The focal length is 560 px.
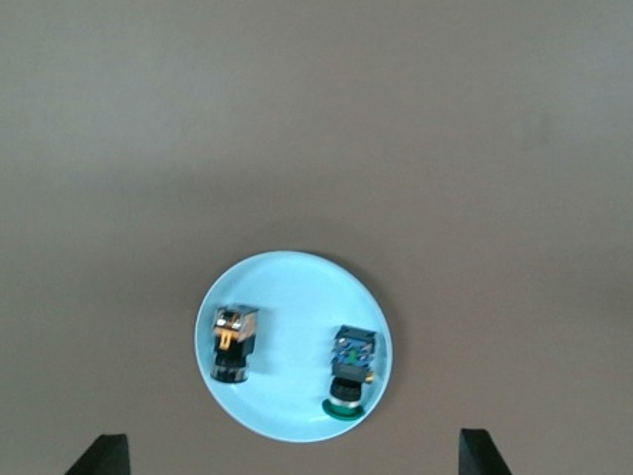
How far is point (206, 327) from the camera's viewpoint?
0.519 meters

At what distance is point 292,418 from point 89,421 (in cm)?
22.3

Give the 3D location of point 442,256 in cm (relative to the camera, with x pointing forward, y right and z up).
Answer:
(47.5, 10.8, -1.7)

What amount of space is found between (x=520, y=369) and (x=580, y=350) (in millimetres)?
53

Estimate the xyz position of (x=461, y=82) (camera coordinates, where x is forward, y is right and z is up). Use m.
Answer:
(0.444, 0.117, 0.125)

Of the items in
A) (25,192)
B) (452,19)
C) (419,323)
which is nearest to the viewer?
(452,19)

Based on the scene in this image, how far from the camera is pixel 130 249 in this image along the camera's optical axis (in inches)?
21.16

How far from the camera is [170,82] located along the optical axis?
1.627ft

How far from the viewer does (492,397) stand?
1.610 ft

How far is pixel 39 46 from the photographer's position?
1.692 ft

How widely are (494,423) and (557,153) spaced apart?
24.4cm

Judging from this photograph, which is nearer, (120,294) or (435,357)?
(435,357)

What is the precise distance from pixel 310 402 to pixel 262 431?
2.08 inches

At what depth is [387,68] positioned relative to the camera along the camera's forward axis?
454 millimetres

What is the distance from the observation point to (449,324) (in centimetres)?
48.6

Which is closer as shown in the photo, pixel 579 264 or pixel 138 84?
pixel 579 264

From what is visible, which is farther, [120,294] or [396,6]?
[120,294]

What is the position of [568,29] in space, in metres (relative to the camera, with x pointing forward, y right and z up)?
(0.419, 0.194, 0.160)

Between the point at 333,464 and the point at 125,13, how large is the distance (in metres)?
0.457

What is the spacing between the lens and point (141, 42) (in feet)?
1.621

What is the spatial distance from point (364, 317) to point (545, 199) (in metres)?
0.183

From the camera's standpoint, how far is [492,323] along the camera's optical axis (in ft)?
1.567

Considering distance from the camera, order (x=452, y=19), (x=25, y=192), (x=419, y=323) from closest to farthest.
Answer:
(x=452, y=19)
(x=419, y=323)
(x=25, y=192)
